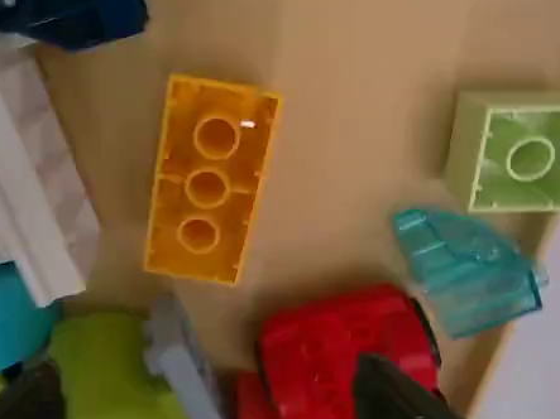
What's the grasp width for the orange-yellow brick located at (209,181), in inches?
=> I'd estimate 1.3 in.
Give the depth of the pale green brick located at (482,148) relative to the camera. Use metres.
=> Around 0.140 m.
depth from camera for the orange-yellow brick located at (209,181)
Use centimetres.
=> It's about 15.2 cm away.
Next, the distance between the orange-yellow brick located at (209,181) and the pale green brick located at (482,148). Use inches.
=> Roughly 3.1 in in a straight line.
